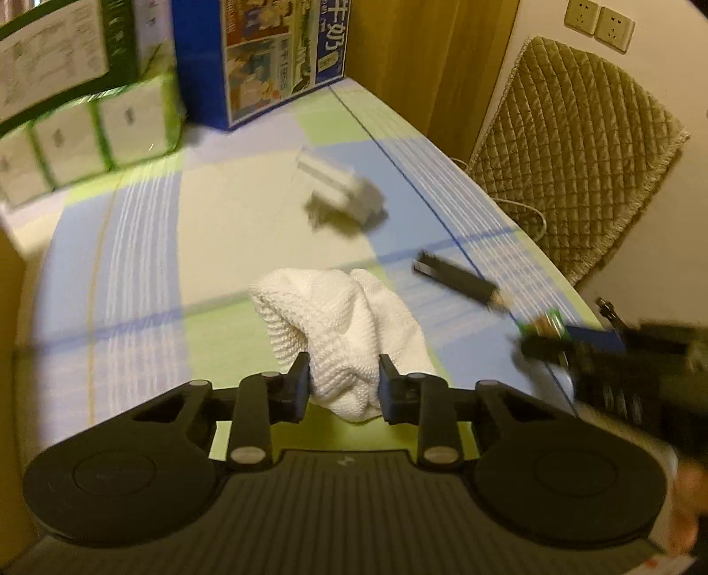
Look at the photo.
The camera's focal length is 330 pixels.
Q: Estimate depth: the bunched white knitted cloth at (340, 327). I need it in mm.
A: 139 mm
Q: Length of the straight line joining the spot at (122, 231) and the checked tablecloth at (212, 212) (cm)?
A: 8.7 cm
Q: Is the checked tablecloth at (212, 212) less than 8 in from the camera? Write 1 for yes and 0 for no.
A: 0
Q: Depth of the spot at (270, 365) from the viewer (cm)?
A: 18.8 cm
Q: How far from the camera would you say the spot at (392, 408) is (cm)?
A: 9.7 cm
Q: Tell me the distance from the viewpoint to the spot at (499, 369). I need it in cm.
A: 19.9 cm
